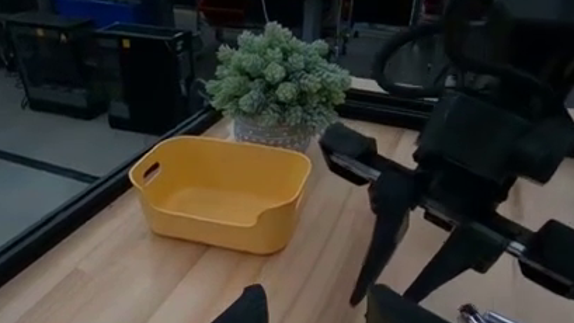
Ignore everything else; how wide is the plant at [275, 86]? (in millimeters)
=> about 98 mm
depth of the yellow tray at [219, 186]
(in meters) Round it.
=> about 0.48 m
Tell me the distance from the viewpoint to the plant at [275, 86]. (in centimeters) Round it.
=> about 46 cm
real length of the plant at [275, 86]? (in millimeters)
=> about 141 mm
